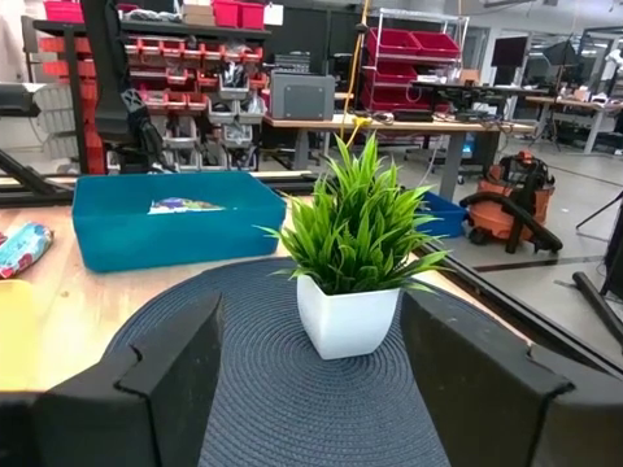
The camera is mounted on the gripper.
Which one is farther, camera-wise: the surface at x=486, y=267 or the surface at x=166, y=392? I'd go with the surface at x=486, y=267.
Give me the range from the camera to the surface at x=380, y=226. Its depth is about 1.1 feet.
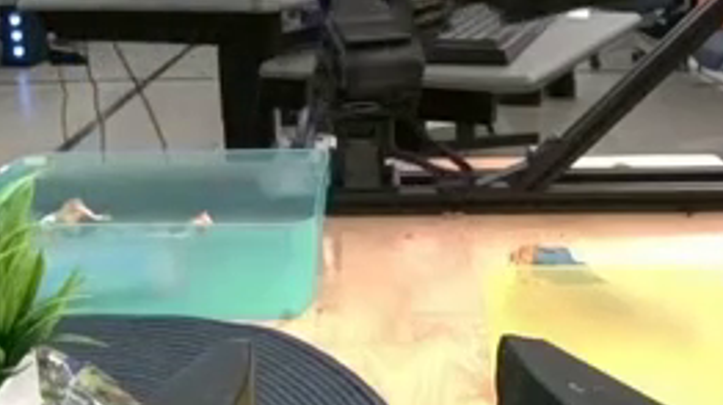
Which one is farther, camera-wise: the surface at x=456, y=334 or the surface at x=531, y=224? I'd go with the surface at x=531, y=224.
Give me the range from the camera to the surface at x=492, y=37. Its depth is about 3.9 feet.
